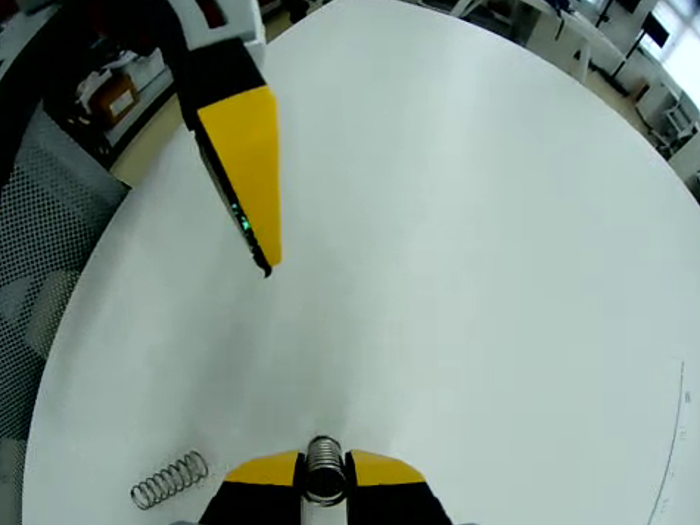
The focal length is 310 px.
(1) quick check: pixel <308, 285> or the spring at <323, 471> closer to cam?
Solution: the spring at <323, 471>
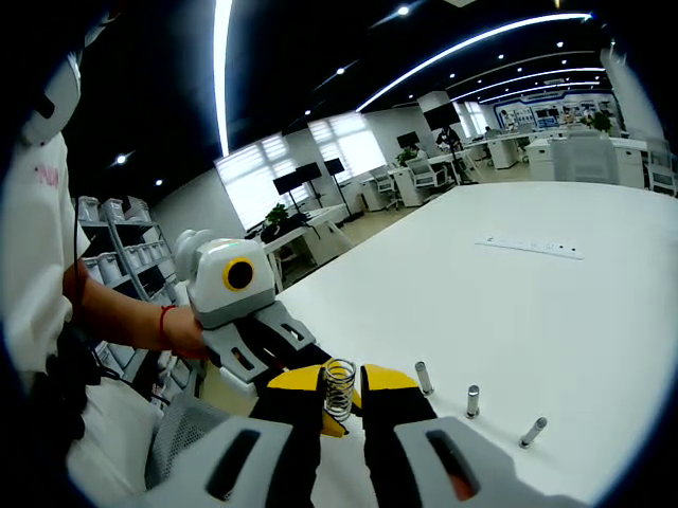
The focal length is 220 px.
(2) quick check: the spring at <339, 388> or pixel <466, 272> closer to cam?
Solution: the spring at <339, 388>
